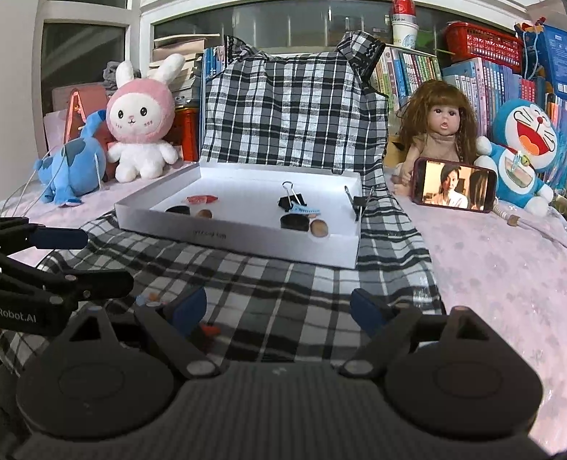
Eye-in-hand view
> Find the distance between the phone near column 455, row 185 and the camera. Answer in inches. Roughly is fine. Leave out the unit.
16
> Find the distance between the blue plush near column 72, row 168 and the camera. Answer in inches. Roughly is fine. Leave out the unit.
16
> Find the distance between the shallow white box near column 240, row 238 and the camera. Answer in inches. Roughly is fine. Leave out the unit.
11
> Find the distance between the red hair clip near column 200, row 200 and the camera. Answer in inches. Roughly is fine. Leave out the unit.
15
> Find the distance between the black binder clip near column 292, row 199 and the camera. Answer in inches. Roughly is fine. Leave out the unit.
15
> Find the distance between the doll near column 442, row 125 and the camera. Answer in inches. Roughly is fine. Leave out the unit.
16
